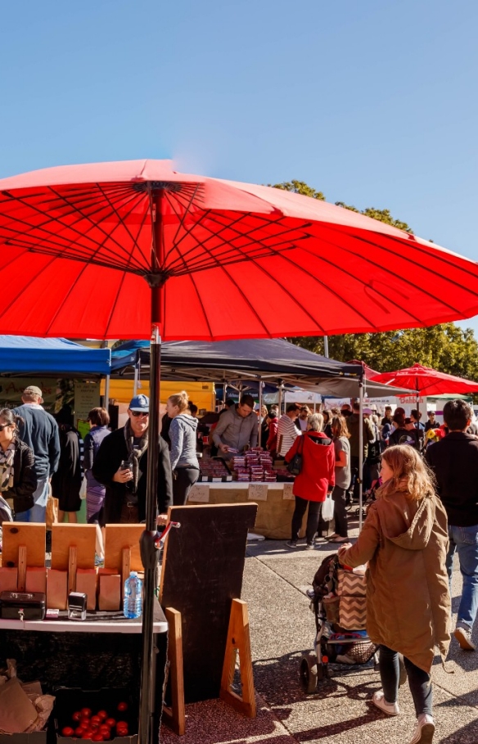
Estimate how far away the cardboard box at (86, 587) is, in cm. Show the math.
Endpoints: (89, 568), (89, 610)
Real span ≈ 20.3 cm
Span in the image = 610 - 568 = 42 px
Focal length ≈ 690 px
Distance from the camera = focal length · real span / span in the image = 690 · 20.3 / 42 = 333.5 cm
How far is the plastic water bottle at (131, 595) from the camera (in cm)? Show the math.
Endpoints: (133, 571), (132, 619)
Real span ≈ 23.1 cm
Span in the image = √((133 - 132)² + (619 - 571)²) = 48 px
Distance from the camera = focal length · real span / span in the image = 690 · 23.1 / 48 = 332.1 cm
